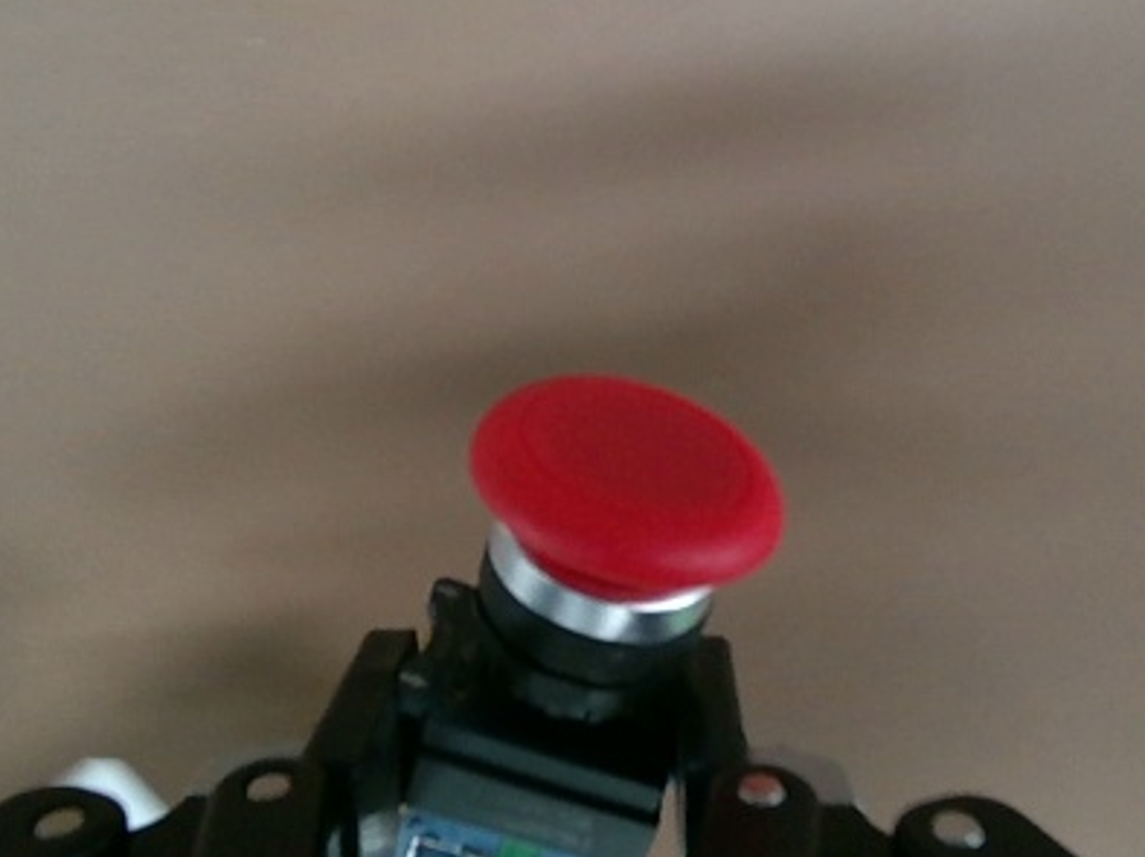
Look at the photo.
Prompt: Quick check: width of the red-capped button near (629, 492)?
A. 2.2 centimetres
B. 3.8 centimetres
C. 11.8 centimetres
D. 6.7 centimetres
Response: B

